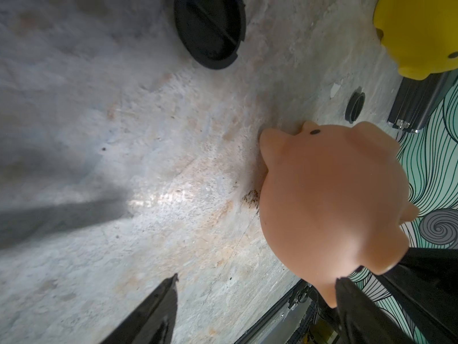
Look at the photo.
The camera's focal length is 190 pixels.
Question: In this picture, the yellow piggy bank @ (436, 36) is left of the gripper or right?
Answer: Right!

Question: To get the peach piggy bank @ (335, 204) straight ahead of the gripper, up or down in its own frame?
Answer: In the gripper's frame, the vertical direction toward the peach piggy bank @ (335, 204) is up.

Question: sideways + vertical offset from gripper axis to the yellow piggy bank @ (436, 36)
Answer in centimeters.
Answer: You'd move 15.7 centimeters to the right and 11.3 centimeters up.

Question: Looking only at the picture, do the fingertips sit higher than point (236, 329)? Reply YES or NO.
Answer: YES.

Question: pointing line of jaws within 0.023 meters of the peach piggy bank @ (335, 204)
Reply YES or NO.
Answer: NO

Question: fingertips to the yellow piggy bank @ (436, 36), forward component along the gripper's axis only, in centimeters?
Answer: About 13.8 centimeters along the axis.

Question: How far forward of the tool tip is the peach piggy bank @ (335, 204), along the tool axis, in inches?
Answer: That'd be 1.3 inches.

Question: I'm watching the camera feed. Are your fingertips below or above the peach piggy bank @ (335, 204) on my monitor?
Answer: The fingertips appear below the peach piggy bank @ (335, 204) in the photo.

